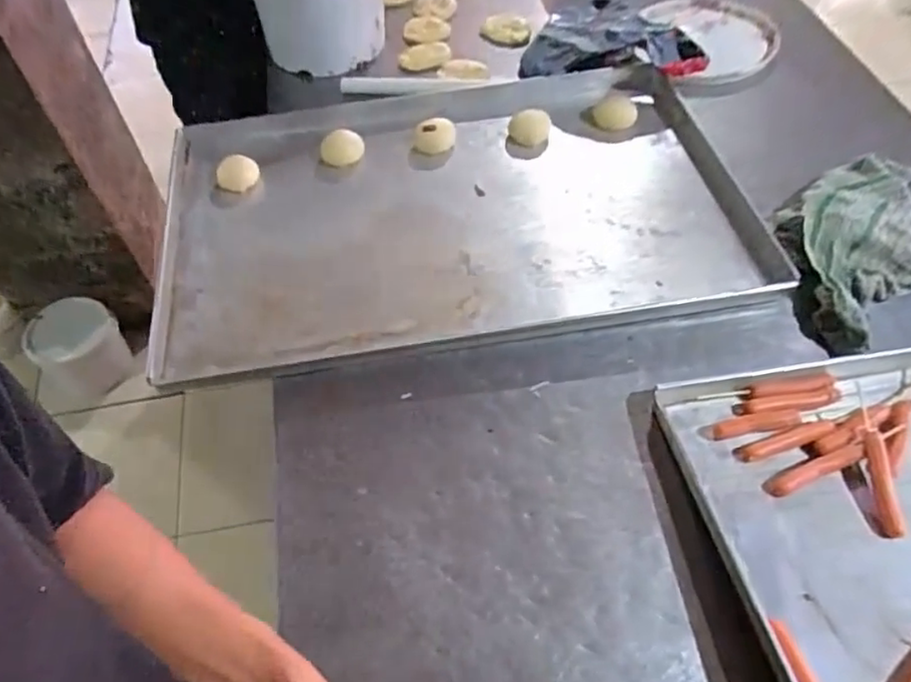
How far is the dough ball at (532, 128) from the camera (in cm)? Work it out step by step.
Opposite edges: (507, 127), (551, 127)
Physical span: about 6.1 cm
Apparent span = 551 - 507 = 44 px
Focal length: about 640 px
Depth = focal length * physical span / apparent span = 640 * 6.1 / 44 = 88.7 cm
